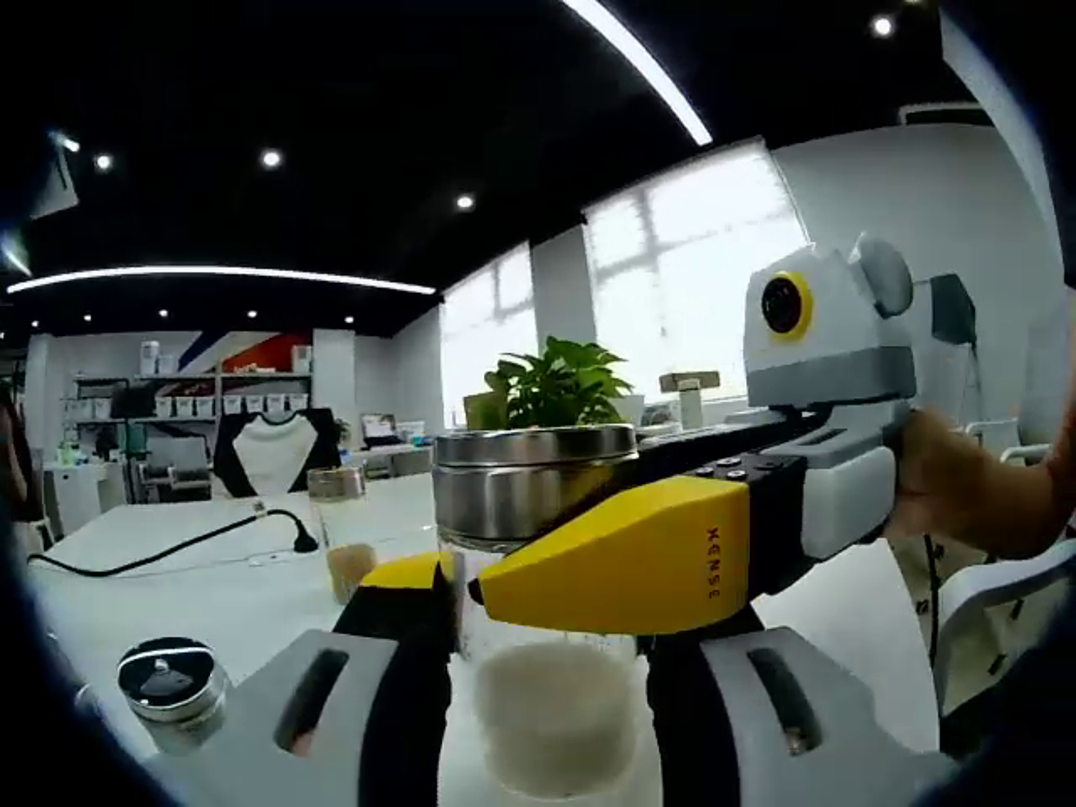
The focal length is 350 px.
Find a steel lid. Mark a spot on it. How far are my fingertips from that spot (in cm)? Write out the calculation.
Where the fingertips would meet: pixel (541, 535), depth ≈ 12.4 cm
Steel lid: pixel (569, 444), depth ≈ 8.0 cm
Forward = object depth - fingertip depth = 8.0 - 12.4 = -4.4 cm
Right of the fingertips ≈ 0.7 cm
Down from the fingertips ≈ -4.0 cm
Distance = √(forward² + right² + down²) = √((-4.4)² + 0.7² + (-4.0)²) = 6.0 cm
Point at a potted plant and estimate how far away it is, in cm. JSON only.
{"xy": [569, 385], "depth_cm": 88.3}
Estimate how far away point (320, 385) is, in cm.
422.5
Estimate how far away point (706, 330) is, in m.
2.19
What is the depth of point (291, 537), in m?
0.40
